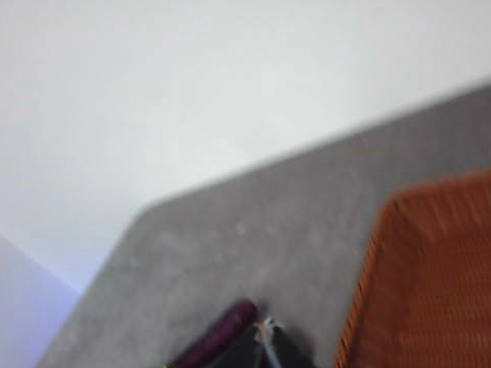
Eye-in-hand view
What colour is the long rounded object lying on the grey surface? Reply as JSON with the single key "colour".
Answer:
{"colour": "dark purple"}
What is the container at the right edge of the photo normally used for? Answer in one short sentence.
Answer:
It is normally used for holding or carrying things.
Horizontal alignment with the basket located at <478, 309> requires moving which way, left or right?
Answer:
right
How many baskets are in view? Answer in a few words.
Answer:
Just one basket.
